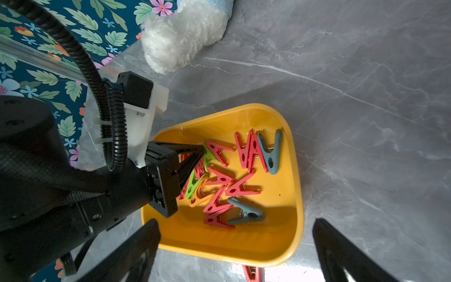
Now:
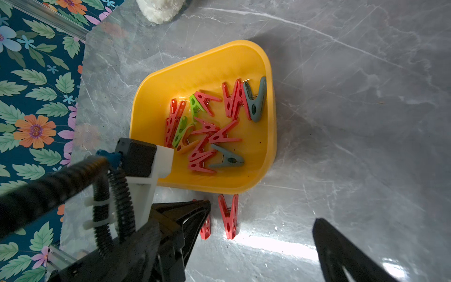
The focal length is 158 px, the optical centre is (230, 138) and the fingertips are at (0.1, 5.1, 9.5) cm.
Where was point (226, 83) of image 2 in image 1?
[238, 133]
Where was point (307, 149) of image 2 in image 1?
[330, 203]
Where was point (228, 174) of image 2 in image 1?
[249, 229]
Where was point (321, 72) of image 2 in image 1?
[335, 124]
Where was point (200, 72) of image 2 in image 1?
[211, 125]
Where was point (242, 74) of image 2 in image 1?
[254, 125]
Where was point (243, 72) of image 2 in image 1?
[256, 123]
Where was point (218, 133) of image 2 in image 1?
[234, 186]
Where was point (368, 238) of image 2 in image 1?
out of view
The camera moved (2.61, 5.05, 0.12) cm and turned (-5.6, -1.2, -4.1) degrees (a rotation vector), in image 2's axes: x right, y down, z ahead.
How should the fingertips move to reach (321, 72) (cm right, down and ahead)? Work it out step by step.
Same point in image 1: (335, 124)
Lens distortion: small, but non-square pixels can throw off triangulation
Depth by eye ≈ 19.7 cm
Right of the camera ≈ 11.3 cm
Down from the camera ≈ -7.6 cm
Offset = (right, down, depth) − fingertips = (11.3, -7.6, 19.7) − (0.1, 5.1, 9.5) = (11.2, -12.7, 10.2) cm
Between the fingers? no
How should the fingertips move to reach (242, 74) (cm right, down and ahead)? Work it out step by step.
Same point in image 1: (254, 125)
Lens distortion: small, but non-square pixels can throw off triangulation
Depth by eye ≈ 23.3 cm
Right of the camera ≈ 1.7 cm
Down from the camera ≈ -8.7 cm
Offset = (right, down, depth) − fingertips = (1.7, -8.7, 23.3) − (0.1, 5.1, 9.5) = (1.6, -13.8, 13.8) cm
Between the fingers? no
